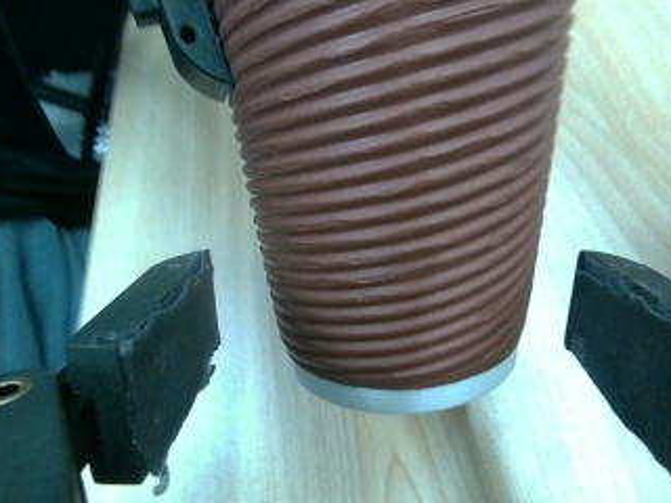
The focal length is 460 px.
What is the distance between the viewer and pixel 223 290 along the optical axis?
20.2cm

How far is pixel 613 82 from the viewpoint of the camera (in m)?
0.216

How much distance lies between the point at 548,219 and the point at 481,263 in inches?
4.44

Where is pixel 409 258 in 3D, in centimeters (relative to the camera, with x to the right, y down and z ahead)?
(1.5, 0.1, 9.1)

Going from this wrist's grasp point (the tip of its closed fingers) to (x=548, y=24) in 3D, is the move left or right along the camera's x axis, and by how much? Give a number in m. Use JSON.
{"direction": "right", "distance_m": 0.024}

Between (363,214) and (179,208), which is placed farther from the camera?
(179,208)

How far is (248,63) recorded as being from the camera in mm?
92

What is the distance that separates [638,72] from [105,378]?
0.852 feet

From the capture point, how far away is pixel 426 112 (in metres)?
0.080

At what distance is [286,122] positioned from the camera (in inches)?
3.51

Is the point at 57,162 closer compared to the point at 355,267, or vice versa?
the point at 355,267

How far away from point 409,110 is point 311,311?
1.96 inches

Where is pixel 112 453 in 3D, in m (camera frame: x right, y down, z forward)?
(-0.033, 0.030, 0.068)

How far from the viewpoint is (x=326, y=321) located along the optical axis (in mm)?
104

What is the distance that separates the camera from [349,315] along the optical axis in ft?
0.327

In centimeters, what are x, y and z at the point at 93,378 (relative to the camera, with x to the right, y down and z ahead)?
(-3.3, 1.8, 6.4)

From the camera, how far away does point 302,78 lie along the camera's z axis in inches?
3.31

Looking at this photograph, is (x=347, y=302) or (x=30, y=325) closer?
(x=347, y=302)

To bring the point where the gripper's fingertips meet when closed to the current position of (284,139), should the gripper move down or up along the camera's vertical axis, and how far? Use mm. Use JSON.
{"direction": "up", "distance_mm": 29}

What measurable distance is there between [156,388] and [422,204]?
0.055 metres

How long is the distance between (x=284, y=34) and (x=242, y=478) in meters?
0.144

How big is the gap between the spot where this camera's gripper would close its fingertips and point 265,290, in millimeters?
97

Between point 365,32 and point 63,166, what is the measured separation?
27.2cm

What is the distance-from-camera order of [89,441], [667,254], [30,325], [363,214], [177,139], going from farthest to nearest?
[177,139], [30,325], [667,254], [363,214], [89,441]

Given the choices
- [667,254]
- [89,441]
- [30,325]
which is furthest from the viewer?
[30,325]

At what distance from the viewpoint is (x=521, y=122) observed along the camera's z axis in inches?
3.31

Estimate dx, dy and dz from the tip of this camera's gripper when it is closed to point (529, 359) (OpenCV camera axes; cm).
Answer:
(5.6, 3.2, 4.8)
